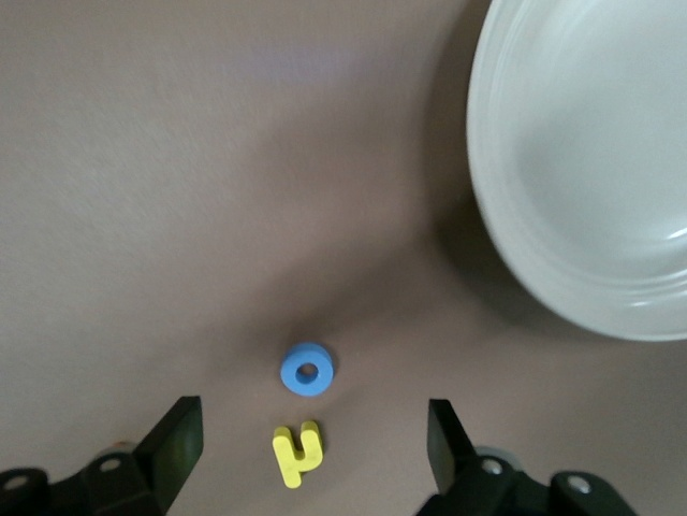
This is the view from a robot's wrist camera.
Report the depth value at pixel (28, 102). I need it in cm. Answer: The depth is 16.5 centimetres.
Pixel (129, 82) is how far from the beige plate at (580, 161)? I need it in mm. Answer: Best guess: 194 millimetres.
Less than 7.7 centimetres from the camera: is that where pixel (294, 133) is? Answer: No
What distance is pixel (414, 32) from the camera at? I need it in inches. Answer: I'd say 6.6 inches.
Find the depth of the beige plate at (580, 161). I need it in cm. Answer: Around 18.3 centimetres.
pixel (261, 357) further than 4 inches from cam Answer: Yes
